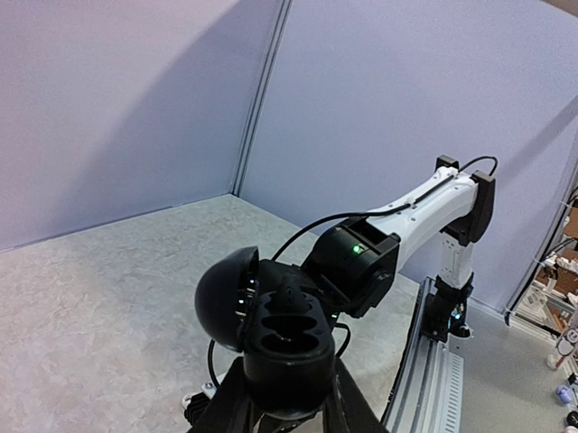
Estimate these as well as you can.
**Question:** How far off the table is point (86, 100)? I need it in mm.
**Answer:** 290

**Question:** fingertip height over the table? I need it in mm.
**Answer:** 291

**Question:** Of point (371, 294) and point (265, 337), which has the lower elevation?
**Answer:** point (371, 294)

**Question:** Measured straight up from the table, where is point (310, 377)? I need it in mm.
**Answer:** 314

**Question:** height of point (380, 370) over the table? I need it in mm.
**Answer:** 0

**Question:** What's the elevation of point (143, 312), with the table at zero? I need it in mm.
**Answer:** 0

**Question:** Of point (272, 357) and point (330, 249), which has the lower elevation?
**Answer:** point (330, 249)

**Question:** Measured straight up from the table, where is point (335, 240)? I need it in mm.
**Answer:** 252

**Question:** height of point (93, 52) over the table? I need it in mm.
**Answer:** 389

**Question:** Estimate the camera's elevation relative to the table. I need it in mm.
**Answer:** 371

